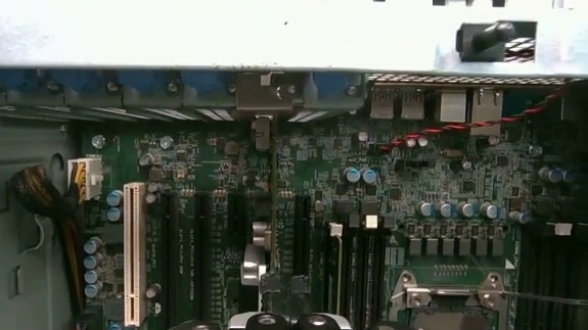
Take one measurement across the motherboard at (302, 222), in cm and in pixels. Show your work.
Actual span ≈ 28.4 cm
Edge pixels: (84, 218), (539, 228)
Apparent span = sqrt((539 - 84)^2 + (228 - 218)^2) = 455 px
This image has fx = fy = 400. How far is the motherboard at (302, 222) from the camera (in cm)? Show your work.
Distance = focal length * actual span / apparent span = 400 * 28.4 / 455 = 25.0 cm
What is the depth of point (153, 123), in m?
0.247
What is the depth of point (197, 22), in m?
0.096
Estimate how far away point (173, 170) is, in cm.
24.9
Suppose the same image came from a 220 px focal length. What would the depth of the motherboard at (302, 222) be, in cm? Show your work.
Distance = focal length * actual span / apparent span = 220 * 28.4 / 455 = 13.7 cm
